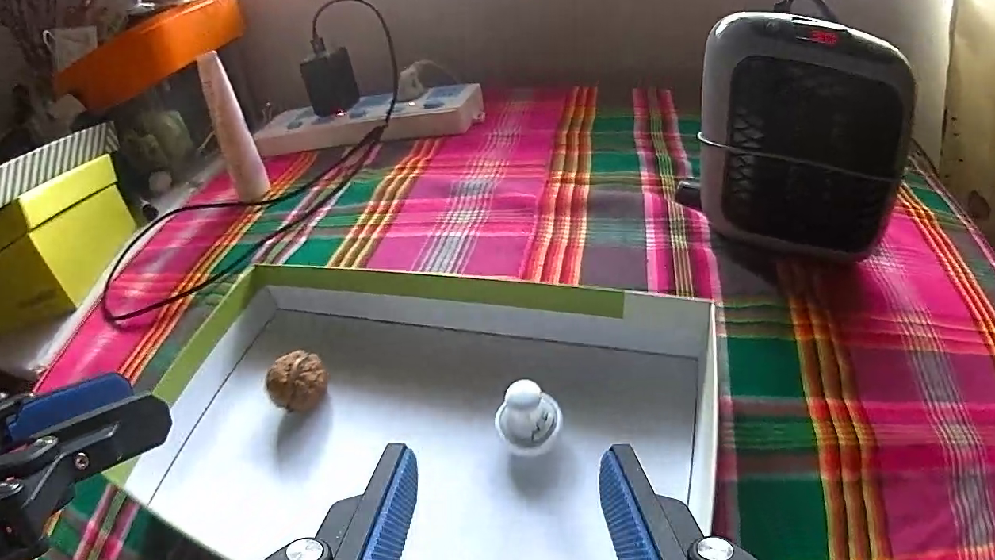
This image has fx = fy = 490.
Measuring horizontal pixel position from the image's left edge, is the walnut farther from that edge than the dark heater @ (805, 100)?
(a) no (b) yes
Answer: (a)
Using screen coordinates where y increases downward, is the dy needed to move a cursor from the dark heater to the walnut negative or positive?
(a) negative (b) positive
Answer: (b)
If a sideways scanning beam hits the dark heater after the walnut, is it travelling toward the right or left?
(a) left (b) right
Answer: (b)
